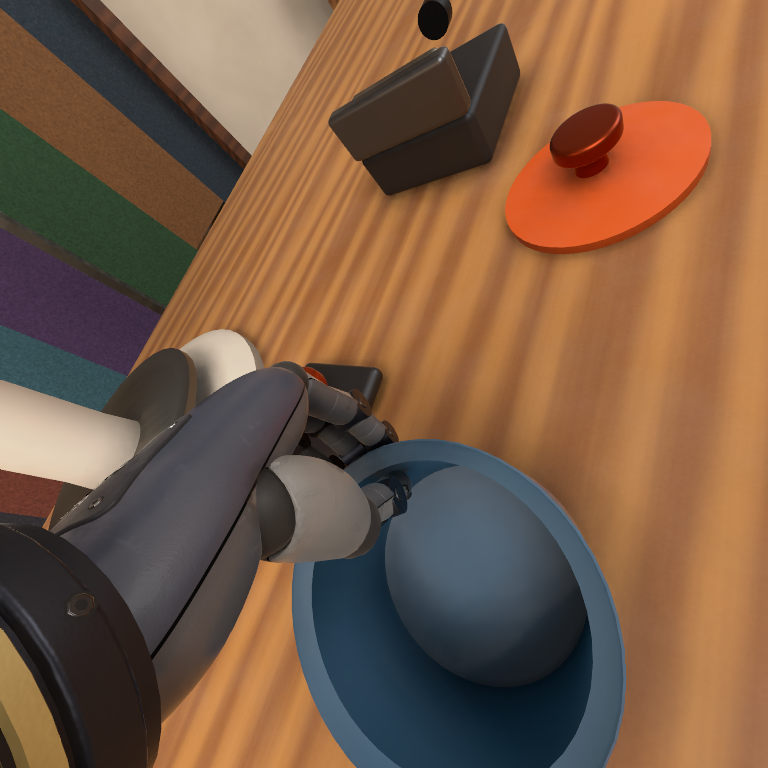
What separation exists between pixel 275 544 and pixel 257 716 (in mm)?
294

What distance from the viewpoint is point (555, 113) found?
0.371 m

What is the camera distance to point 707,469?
0.630 ft

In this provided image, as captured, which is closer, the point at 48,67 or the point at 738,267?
the point at 738,267

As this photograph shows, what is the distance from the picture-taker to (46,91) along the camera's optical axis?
3.681ft

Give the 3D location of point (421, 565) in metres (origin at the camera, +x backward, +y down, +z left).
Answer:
(-0.231, 0.112, -0.023)

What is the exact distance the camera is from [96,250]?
4.073ft

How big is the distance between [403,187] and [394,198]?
0.022 m

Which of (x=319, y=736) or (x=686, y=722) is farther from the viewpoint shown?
(x=319, y=736)

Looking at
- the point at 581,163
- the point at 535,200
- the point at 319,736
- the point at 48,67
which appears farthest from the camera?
the point at 48,67

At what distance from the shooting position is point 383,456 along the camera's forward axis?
0.172 metres

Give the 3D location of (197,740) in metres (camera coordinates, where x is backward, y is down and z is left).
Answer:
(-0.306, 0.291, 0.152)

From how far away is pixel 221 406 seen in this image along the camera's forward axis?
10.5 cm

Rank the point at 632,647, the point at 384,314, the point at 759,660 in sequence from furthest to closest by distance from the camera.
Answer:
the point at 384,314
the point at 632,647
the point at 759,660

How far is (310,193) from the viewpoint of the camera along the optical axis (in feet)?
2.130

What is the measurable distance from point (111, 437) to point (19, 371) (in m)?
1.020

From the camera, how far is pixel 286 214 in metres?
0.673

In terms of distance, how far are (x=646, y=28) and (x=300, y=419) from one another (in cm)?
49.1

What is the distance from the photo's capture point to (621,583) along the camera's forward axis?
19.3 cm

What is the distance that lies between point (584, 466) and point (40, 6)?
1.836 meters

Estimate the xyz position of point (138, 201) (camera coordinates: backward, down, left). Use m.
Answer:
(-1.318, -0.643, 0.864)

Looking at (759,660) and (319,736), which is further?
(319,736)

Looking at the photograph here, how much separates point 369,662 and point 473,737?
2.15 inches
